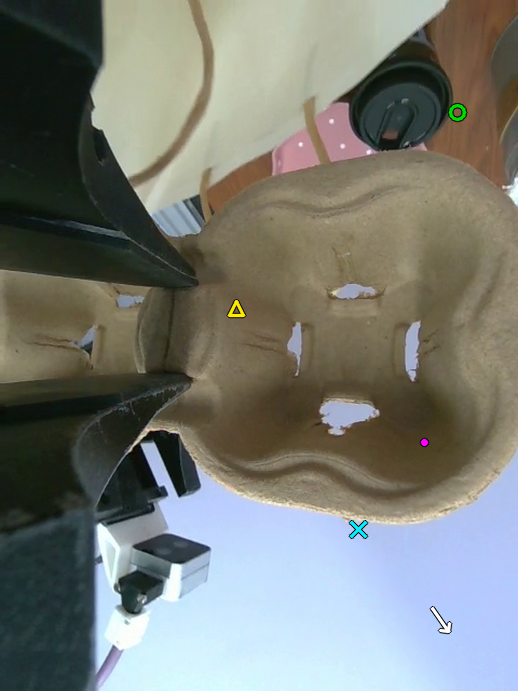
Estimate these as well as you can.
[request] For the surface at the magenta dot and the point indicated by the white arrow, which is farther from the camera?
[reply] point indicated by the white arrow
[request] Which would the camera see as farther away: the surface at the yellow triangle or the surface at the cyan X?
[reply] surface at the cyan X
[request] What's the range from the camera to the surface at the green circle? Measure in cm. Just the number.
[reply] 48.0
